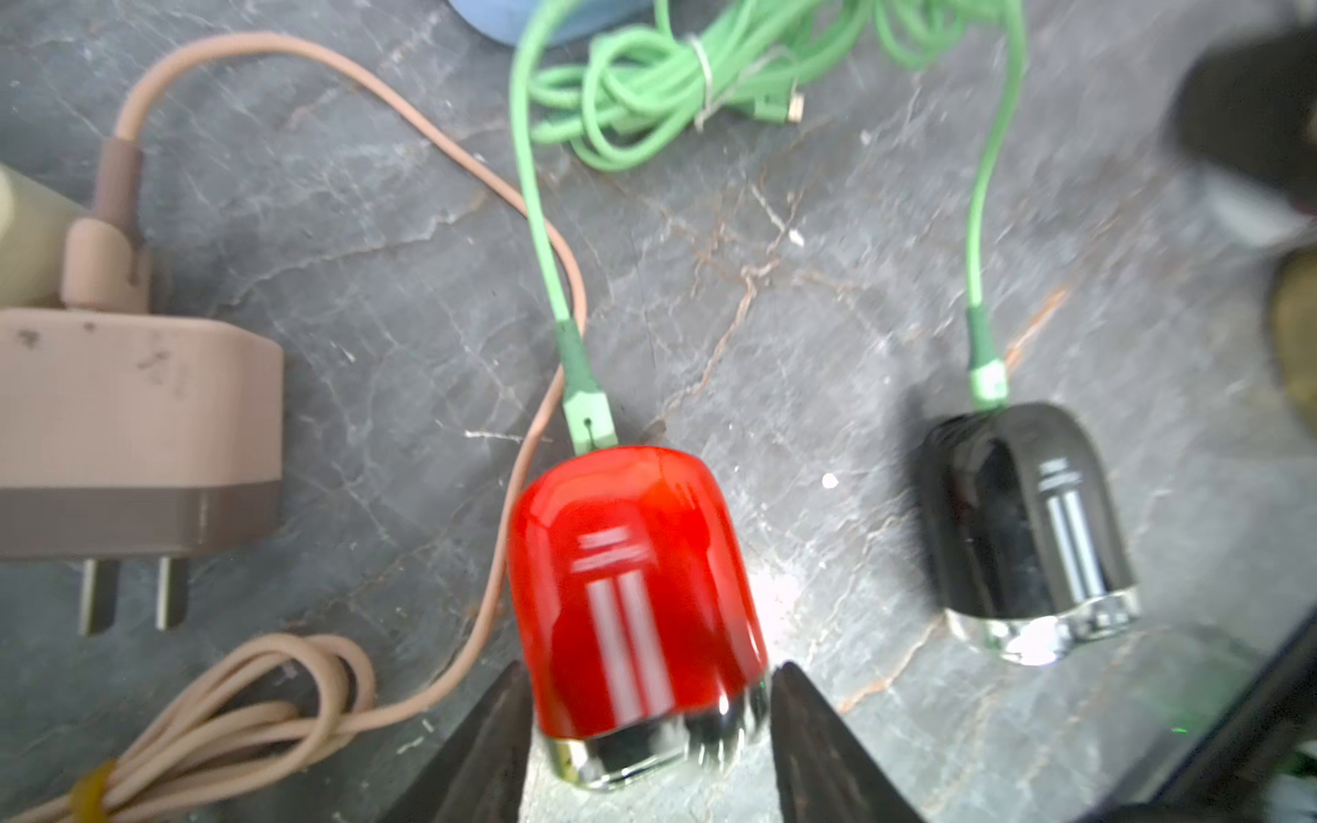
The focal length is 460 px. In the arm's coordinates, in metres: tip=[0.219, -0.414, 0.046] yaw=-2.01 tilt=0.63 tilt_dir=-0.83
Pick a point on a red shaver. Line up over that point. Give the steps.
Red shaver: at (647, 658)
Spot straight below the gripper: (654, 677)
Gap right in the picture: about -0.002 m
Gap up in the picture: about 0.004 m
Picture right, in the arm's axes = (cos(yaw), sin(yaw)) = (cos(-2.01), sin(-2.01)) = (-0.425, -0.905)
Picture up, in the arm's axes = (-sin(yaw), cos(yaw)) = (0.905, -0.425)
Move = gap right * picture right + gap up * picture up = -0.002 * (-0.425, -0.905) + 0.004 * (0.905, -0.425) = (0.004, 0.000) m
Target = tip + move = (0.219, -0.414) + (0.004, 0.000) = (0.223, -0.414) m
Length of the move = sqrt(0.004^2 + 0.000^2) = 0.004 m
Already lined up (within 0.02 m)? 0.004 < 0.02, so yes
